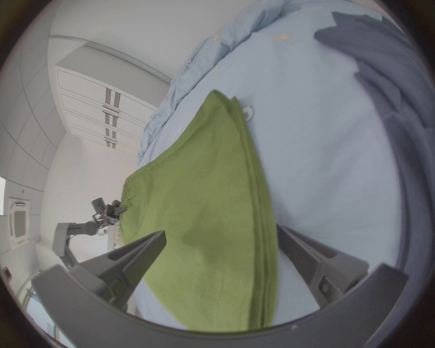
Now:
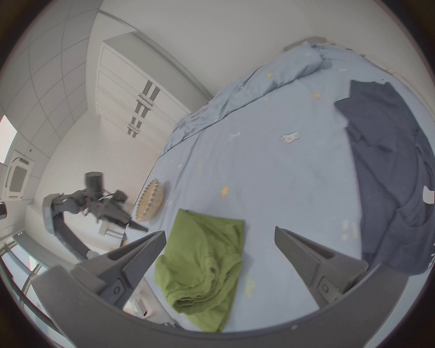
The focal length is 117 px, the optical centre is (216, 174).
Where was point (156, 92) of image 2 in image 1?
[118, 97]
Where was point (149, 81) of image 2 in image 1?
[107, 89]
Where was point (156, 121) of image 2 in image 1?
[129, 127]
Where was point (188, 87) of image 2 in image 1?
[151, 82]
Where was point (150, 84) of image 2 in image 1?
[109, 91]
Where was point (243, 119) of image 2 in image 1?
[189, 105]
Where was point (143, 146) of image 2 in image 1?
[126, 154]
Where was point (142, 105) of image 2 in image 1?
[109, 115]
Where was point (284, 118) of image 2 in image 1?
[231, 86]
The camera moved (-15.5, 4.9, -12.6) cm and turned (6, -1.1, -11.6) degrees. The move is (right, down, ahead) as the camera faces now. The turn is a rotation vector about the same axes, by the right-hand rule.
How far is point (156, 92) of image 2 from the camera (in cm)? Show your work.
Same point in image 1: (118, 97)
Lens distortion: too large to triangulate
Estimated depth ≈ 111.9 cm
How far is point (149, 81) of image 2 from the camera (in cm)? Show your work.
Same point in image 1: (107, 89)
Lens distortion: too large to triangulate
Estimated depth ≈ 99.1 cm
